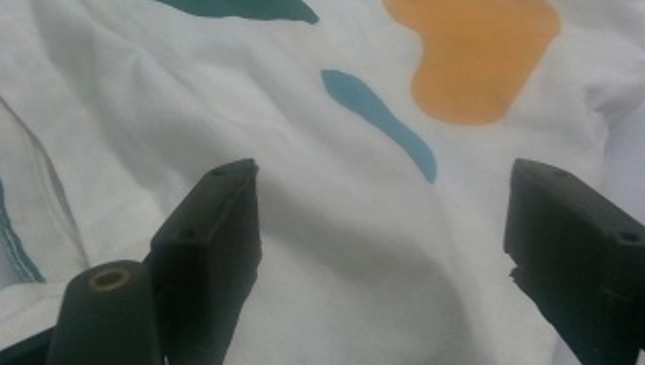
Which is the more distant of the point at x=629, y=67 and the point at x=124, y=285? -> the point at x=629, y=67
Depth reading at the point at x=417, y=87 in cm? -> ~23.3 cm
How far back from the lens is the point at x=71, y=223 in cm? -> ~16.7 cm
